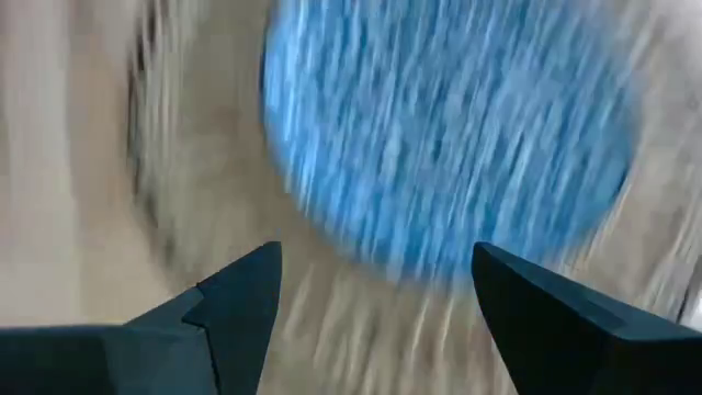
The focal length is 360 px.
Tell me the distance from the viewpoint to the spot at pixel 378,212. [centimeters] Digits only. 19.1
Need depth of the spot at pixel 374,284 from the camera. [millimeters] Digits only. 184
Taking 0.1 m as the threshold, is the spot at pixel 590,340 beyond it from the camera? no
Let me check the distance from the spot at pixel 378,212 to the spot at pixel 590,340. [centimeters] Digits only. 13.4
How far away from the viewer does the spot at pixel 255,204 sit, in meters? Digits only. 0.186
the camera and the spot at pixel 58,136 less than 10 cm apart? no
